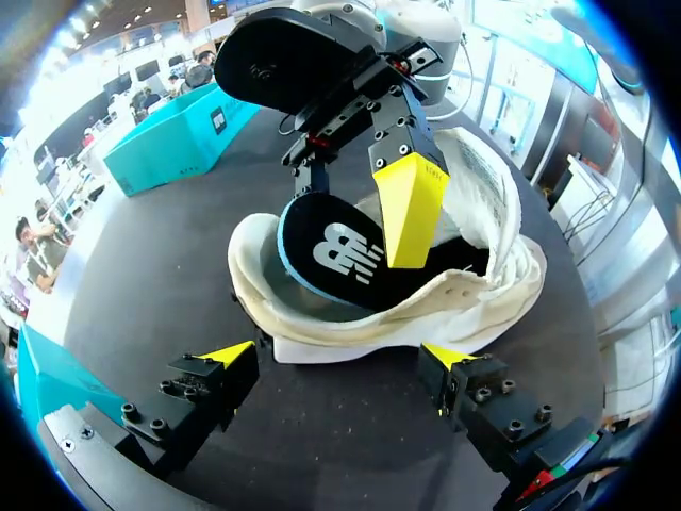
Input: Depth estimate for the insole at pixel (331, 250), please.
Output: roughly 12 cm
Input: Depth estimate for the shoe at pixel (351, 341), please.
Output: roughly 12 cm
Input: Depth estimate for the spot at (464, 377), please.
Output: roughly 6 cm
Input: Depth estimate for the spot at (403, 136), please.
Output: roughly 8 cm
Input: Depth estimate for the spot at (527, 294), please.
Output: roughly 14 cm
Input: Depth estimate for the spot at (246, 202), please.
Output: roughly 30 cm
